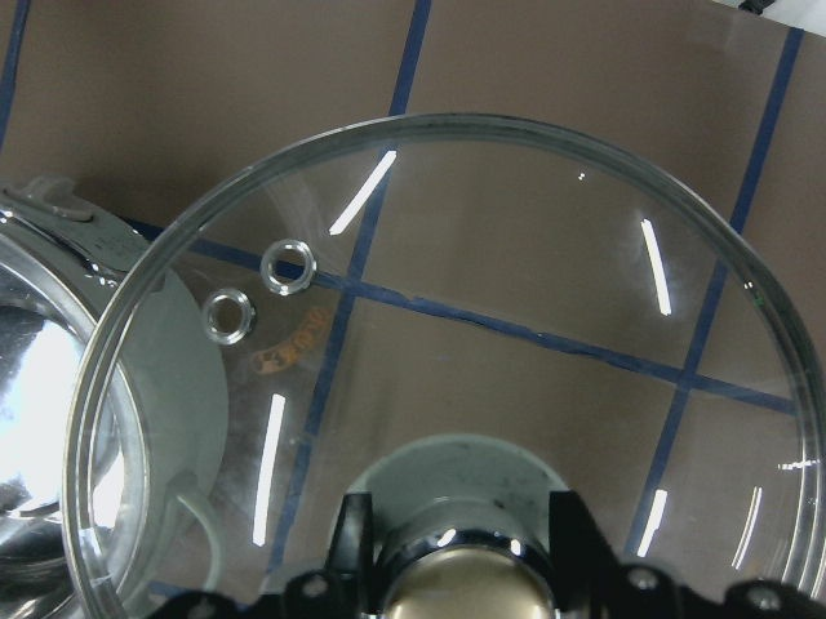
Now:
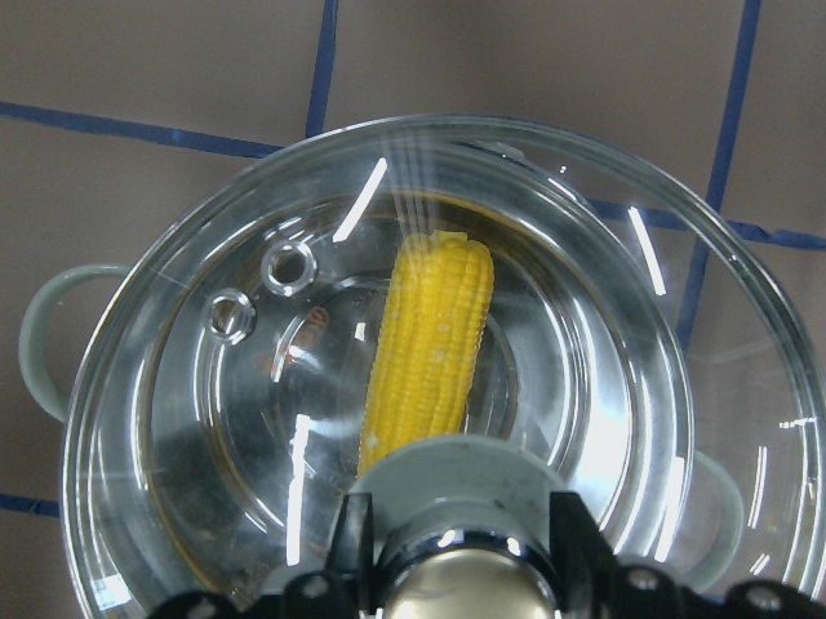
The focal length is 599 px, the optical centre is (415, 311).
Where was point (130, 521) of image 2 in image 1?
out of view
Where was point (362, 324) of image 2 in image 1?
out of view
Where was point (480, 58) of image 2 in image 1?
[146, 113]
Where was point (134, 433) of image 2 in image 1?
out of view
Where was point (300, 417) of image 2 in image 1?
out of view
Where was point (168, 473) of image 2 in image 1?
out of view
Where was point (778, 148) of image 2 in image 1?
[417, 224]
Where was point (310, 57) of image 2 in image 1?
out of view
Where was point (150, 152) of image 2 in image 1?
out of view
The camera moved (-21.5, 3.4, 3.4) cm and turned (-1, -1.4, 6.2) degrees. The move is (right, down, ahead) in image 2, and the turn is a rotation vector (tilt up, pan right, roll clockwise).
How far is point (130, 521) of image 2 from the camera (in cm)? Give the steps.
In image 1: out of view, so can't triangulate
Depth ≈ 22.7 cm
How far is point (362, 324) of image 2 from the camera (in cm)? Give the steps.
In image 1: out of view, so can't triangulate
Depth ≈ 31.4 cm
